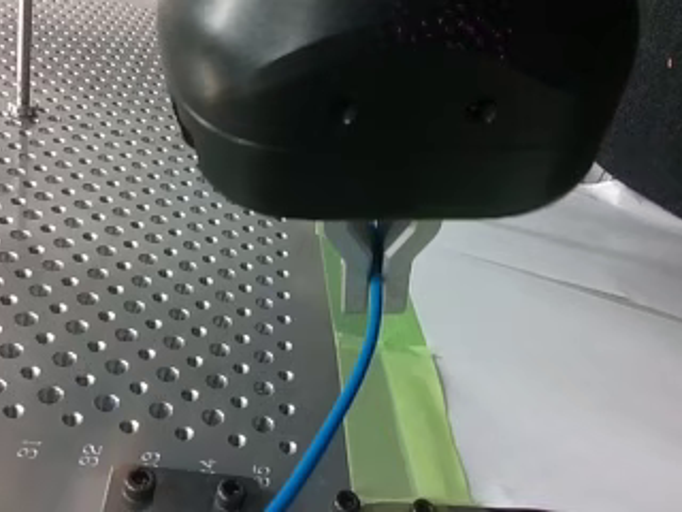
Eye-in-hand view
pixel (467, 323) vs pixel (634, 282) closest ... pixel (467, 323)
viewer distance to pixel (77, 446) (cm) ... 22.0
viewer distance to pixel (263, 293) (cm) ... 32.8
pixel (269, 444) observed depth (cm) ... 24.5
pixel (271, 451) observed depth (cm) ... 24.4
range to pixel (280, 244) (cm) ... 37.3
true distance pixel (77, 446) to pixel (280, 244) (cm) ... 17.8
